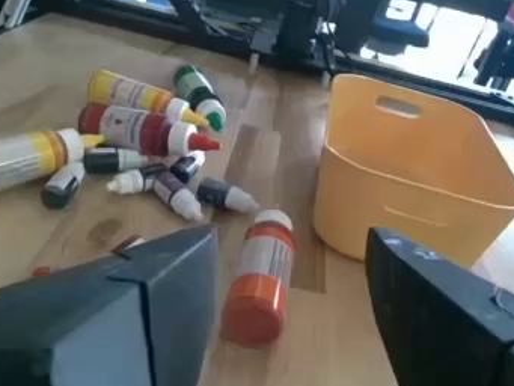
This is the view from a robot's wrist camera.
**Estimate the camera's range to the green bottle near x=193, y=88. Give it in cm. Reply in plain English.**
From the viewpoint of this photo, the green bottle near x=193, y=88 is 52.0 cm away.

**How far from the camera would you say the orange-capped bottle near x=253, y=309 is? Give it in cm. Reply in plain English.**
The distance between the lens and the orange-capped bottle near x=253, y=309 is 25.7 cm.

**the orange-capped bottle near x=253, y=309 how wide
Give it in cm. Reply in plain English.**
Width-wise, the orange-capped bottle near x=253, y=309 comes in at 3.0 cm.

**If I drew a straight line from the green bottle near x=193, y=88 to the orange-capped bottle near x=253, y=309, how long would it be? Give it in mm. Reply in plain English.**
Straight-line distance, the green bottle near x=193, y=88 to the orange-capped bottle near x=253, y=309: 312 mm.

